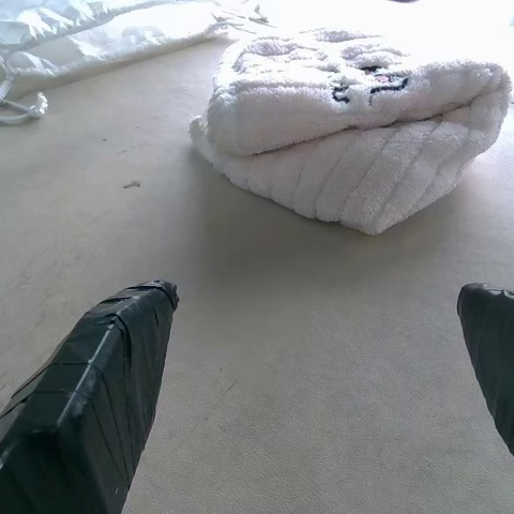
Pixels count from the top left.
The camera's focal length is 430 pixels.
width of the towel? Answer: 12.1 centimetres
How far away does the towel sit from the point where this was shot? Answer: 18.3 centimetres
